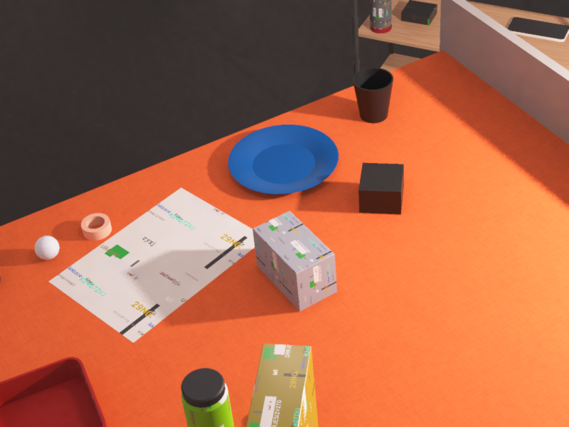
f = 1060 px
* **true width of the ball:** 0.04 metres
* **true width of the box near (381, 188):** 0.07 metres
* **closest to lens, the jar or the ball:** the jar
